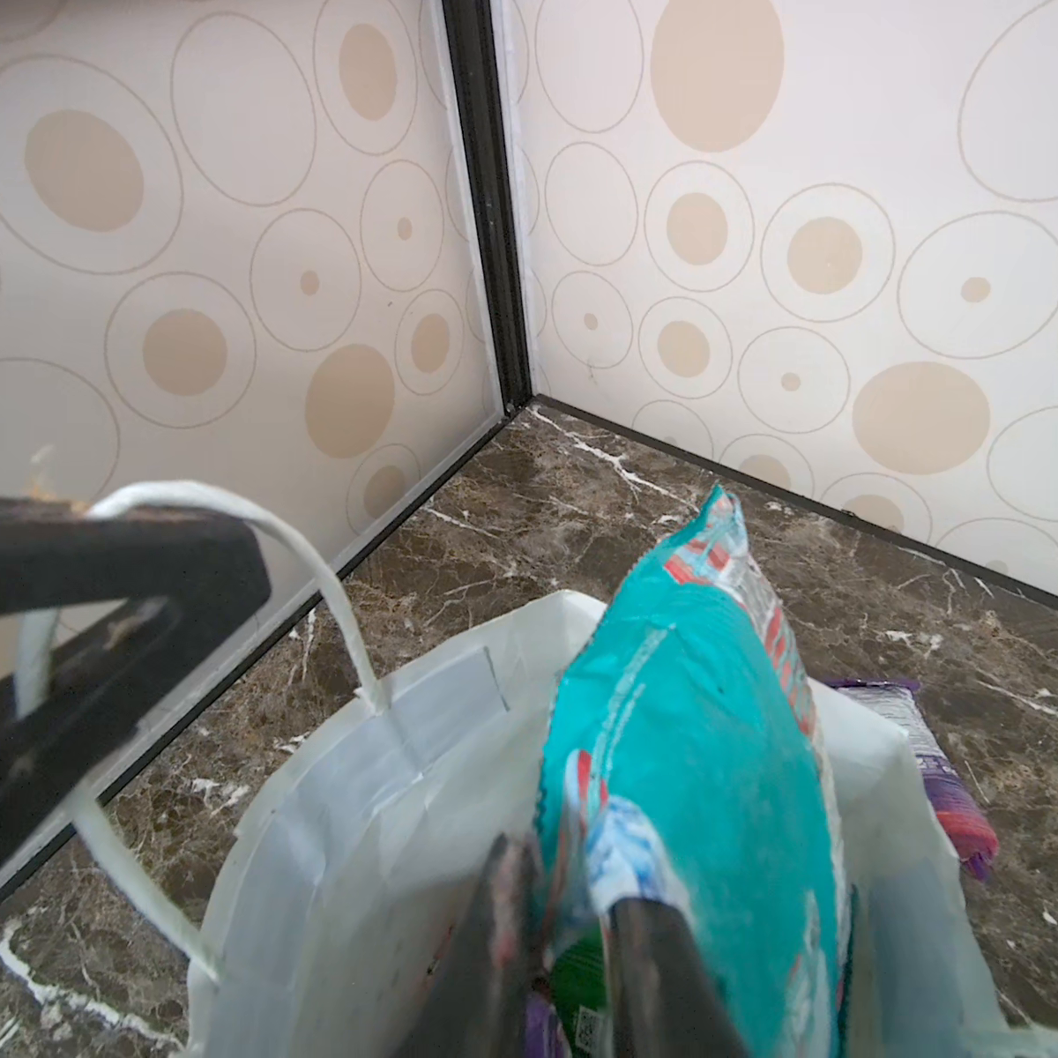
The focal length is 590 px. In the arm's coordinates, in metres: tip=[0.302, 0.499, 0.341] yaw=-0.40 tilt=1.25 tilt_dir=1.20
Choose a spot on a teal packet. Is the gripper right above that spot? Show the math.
Teal packet: at (685, 809)
Going straight down, the gripper lands at: (563, 861)
Offset right in the image: about 0.019 m
Offset up in the image: about 0.003 m
Image right, in the arm's axes = (cos(yaw), sin(yaw)) = (cos(-0.40), sin(-0.40)) = (0.921, -0.389)
Image up, in the arm's axes = (-sin(yaw), cos(yaw)) = (0.389, 0.921)
Move = offset right * image right + offset up * image up = 0.019 * (0.921, -0.389) + 0.003 * (0.389, 0.921) = (0.019, -0.005) m
Goal = tip + move = (0.302, 0.499) + (0.019, -0.005) = (0.321, 0.494) m
Distance to move = sqrt(0.019^2 + (-0.005)^2) = 0.01965 m
Lined up (within 0.02 m)? 0.01965 < 0.02, so yes
